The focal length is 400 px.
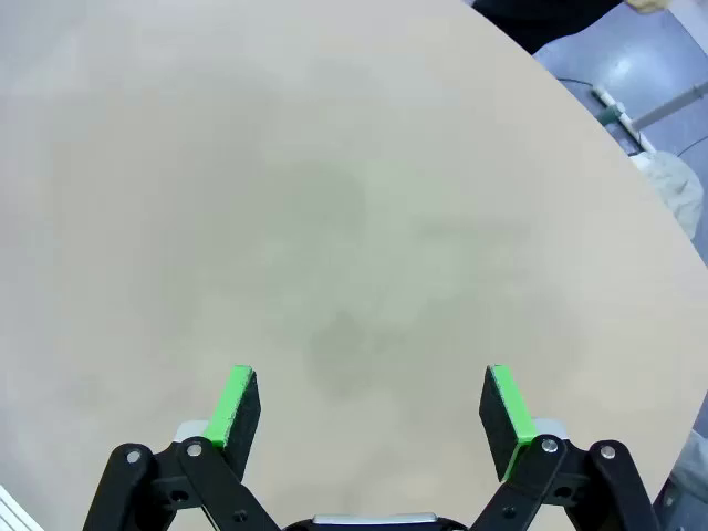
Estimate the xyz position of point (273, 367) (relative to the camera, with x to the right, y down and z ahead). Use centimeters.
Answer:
(-5.3, 6.1, 25.1)

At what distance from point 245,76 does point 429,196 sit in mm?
165

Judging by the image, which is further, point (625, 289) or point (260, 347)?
point (625, 289)

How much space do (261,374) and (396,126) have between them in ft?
0.657

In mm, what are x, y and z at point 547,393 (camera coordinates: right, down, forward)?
(150, 94, 282)

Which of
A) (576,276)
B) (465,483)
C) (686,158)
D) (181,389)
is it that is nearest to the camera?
(181,389)

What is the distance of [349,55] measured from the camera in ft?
0.939

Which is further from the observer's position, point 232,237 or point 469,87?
point 469,87

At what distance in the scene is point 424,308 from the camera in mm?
273

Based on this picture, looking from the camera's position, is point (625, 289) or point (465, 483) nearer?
point (465, 483)

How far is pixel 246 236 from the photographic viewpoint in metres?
0.258

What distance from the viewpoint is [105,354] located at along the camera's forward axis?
0.761 feet

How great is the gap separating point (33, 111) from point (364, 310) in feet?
1.050

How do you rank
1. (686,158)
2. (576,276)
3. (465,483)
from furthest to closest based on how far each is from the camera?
1. (686,158)
2. (576,276)
3. (465,483)

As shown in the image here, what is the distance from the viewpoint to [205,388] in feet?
0.794

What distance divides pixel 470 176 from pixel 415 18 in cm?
15.7

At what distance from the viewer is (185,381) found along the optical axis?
0.788ft

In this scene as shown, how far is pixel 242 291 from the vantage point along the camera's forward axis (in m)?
0.253

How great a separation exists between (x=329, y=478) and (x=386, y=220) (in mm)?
182

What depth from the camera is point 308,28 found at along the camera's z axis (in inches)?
11.16

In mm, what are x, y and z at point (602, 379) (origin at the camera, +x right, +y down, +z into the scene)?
(212, 91, 293)

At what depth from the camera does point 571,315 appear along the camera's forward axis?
29.4 cm

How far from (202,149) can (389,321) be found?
176 millimetres
